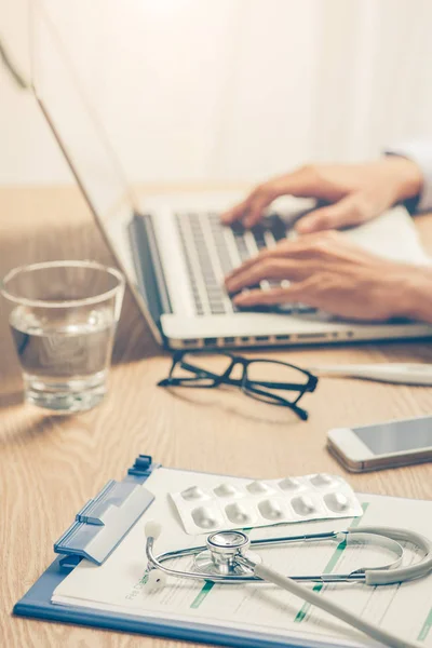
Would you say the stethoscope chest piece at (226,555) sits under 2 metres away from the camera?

Yes.

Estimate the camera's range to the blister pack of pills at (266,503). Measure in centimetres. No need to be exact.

94 centimetres.

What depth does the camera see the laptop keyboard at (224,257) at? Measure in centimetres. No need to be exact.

139 centimetres.

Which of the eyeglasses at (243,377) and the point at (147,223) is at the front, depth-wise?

The eyeglasses at (243,377).

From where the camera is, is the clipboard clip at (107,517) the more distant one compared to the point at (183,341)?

No.

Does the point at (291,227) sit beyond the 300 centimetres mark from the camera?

No.

